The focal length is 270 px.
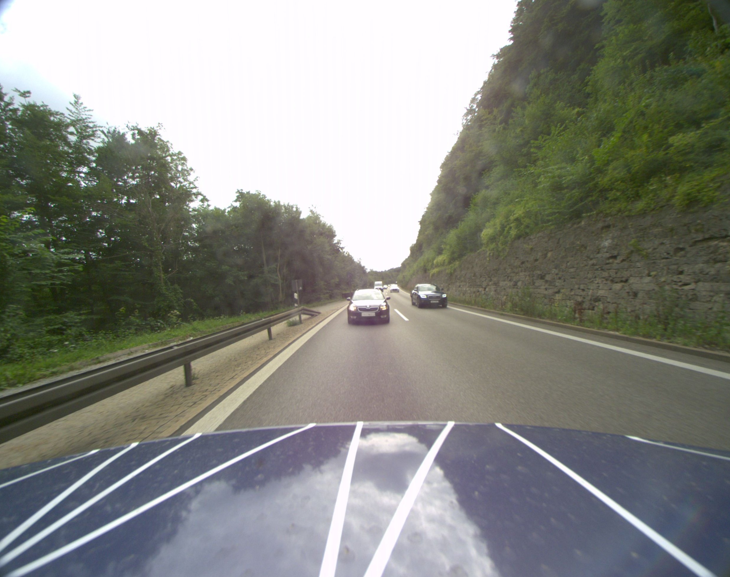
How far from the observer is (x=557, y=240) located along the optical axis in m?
11.4

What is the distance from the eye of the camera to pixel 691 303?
6.34 m

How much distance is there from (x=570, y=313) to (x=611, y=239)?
2653mm

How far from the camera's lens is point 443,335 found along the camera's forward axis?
28.5 ft

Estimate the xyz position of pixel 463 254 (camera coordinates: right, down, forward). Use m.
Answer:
(8.73, -3.03, 24.16)

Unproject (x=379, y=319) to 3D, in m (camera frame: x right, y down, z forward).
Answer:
(0.70, 1.52, 13.21)

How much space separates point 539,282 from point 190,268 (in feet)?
80.0

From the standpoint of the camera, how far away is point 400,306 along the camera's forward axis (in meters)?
20.6

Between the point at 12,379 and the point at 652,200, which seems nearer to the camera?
the point at 12,379

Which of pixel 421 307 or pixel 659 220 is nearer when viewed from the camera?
pixel 659 220

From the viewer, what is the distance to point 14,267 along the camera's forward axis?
9.36m

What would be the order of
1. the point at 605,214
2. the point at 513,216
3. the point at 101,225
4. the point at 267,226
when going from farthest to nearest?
the point at 267,226 > the point at 101,225 > the point at 513,216 > the point at 605,214

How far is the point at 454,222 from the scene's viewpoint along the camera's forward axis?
4265 cm

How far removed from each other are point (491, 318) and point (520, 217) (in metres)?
6.21

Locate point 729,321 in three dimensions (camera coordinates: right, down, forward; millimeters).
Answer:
(7467, 683, 5661)

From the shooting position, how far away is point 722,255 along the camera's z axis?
6044mm

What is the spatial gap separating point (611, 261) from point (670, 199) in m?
2.09

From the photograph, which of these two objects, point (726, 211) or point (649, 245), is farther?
point (649, 245)

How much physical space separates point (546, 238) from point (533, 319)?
405 cm

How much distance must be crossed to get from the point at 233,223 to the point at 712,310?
26.1m

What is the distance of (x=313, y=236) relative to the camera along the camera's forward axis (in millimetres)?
32302

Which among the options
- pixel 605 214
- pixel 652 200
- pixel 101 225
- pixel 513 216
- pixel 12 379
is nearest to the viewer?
pixel 12 379

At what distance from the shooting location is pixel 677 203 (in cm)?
679
